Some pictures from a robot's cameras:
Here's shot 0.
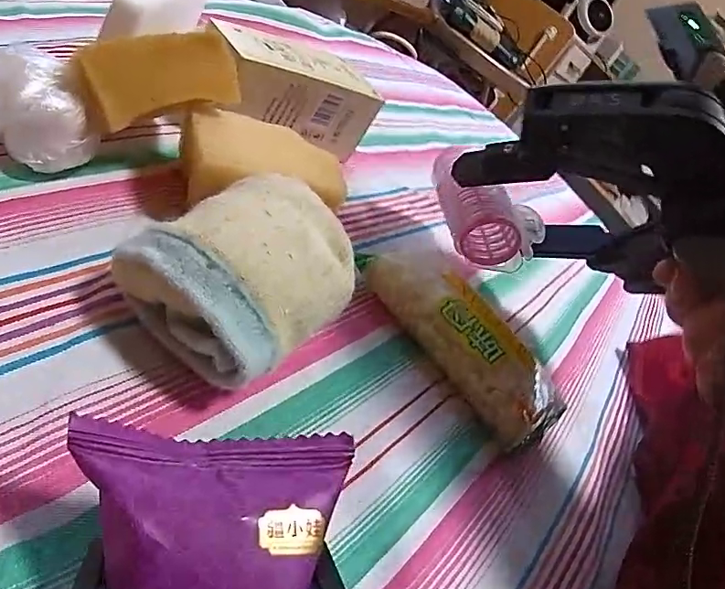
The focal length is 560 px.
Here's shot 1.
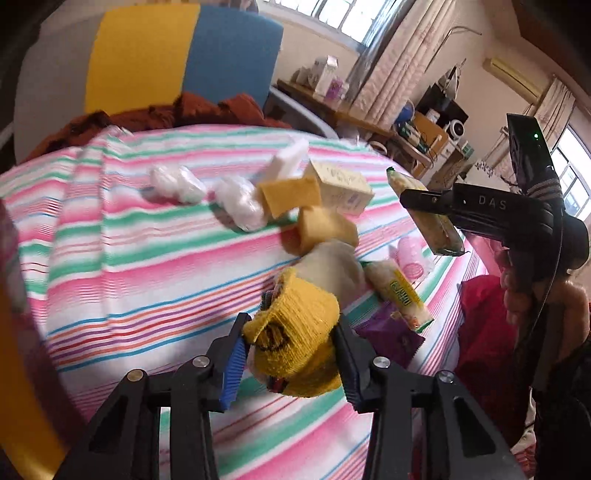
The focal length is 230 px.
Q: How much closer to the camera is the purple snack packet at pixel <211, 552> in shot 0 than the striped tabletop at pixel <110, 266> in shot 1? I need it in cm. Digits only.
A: 6.4
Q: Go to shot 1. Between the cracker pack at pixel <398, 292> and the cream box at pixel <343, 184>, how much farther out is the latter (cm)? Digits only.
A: 5.3
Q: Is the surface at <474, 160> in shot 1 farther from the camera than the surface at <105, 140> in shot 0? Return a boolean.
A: True
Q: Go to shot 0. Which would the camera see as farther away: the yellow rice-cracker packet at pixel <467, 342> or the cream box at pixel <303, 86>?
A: cream box
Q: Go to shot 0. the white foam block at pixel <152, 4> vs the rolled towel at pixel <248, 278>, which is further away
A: white foam block
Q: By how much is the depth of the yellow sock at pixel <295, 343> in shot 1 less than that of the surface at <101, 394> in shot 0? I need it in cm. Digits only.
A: 4.9
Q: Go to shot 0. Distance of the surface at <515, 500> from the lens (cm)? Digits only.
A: 21.0
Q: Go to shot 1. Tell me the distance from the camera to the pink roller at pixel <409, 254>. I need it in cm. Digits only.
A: 28.3
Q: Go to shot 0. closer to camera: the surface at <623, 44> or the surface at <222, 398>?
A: surface at <222, 398>
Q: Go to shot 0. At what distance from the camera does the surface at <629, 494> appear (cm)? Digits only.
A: 26.9
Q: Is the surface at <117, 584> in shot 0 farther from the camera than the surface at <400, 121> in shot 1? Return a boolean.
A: False
